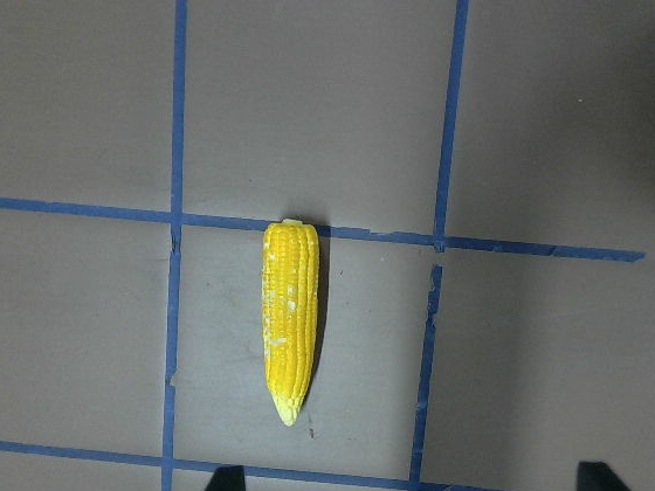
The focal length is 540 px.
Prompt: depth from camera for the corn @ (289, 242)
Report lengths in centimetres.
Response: The corn @ (289, 242) sits about 46.2 centimetres away.

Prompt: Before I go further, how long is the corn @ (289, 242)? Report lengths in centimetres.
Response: About 19.1 centimetres, I think.

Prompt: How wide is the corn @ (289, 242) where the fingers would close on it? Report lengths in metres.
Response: Approximately 0.046 metres.

